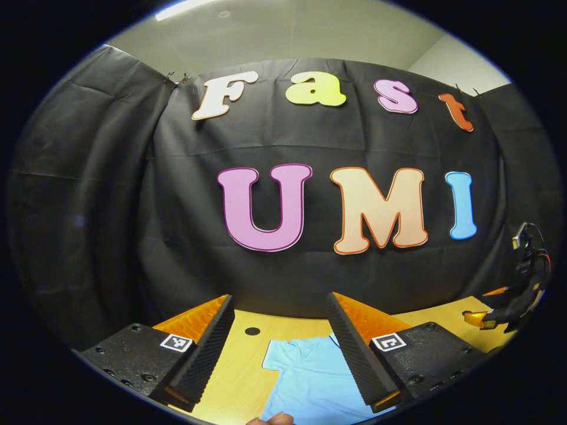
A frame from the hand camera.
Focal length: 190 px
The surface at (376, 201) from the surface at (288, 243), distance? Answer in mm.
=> 314 mm
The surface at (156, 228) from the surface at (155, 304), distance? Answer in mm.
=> 430 mm
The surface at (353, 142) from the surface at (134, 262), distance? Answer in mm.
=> 1021 mm
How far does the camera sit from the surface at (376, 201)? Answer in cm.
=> 53.6 cm
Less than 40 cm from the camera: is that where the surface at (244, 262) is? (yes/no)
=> No
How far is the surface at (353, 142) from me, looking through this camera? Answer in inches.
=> 21.4 in
